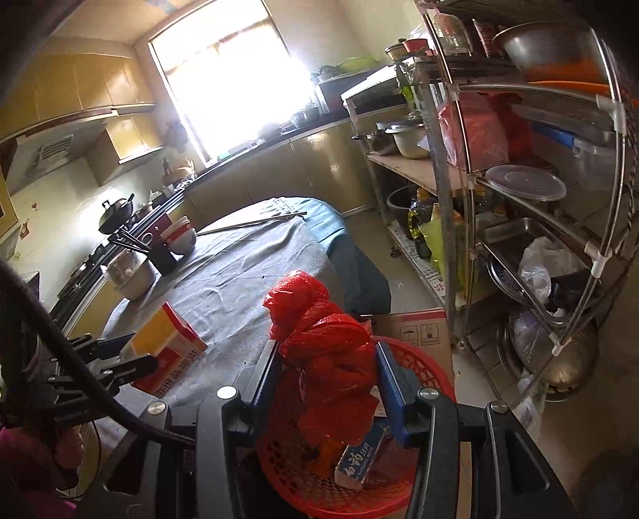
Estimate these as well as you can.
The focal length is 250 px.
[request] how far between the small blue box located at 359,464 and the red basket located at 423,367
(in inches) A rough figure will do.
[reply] 6
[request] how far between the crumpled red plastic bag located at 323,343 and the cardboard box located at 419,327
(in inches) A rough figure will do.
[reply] 16
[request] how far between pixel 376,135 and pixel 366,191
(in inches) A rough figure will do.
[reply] 34
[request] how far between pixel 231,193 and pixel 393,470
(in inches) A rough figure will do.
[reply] 72
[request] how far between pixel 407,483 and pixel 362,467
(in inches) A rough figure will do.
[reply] 3
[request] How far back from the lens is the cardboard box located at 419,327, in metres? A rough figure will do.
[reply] 0.46
